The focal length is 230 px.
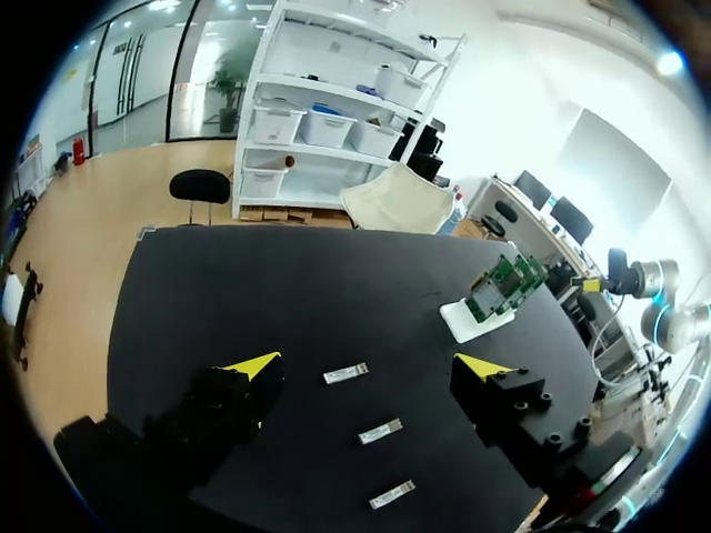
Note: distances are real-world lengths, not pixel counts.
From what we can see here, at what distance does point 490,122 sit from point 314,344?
2868 mm

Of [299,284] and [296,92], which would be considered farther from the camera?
[296,92]

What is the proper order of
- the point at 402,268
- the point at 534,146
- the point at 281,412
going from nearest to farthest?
1. the point at 281,412
2. the point at 402,268
3. the point at 534,146

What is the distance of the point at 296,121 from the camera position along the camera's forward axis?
1059 millimetres

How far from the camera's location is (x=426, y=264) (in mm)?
502

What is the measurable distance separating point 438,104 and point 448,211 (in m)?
1.321

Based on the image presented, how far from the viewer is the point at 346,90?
106.8 cm

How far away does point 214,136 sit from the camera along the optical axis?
2202 millimetres

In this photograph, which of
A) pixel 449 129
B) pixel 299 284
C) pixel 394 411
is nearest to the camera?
pixel 394 411

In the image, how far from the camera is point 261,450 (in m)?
0.168

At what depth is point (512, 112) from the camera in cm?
189.3

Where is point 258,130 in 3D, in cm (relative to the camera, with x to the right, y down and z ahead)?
(-60.0, -78.4, 102.4)

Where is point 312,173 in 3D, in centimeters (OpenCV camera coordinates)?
(-46.0, -83.9, 184.5)

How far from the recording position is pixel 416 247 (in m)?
0.535

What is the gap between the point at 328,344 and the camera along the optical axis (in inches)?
11.45

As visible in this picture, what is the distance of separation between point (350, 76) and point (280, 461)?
1971 mm

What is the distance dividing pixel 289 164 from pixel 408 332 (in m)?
1.313

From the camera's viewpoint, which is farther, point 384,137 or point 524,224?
point 524,224

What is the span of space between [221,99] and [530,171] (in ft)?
14.578

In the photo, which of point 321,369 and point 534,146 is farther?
point 534,146

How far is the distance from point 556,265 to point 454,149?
1.688 meters

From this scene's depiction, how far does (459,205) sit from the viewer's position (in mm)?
2044

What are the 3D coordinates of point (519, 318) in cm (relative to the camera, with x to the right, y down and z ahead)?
(39.2, 11.9, 50.0)
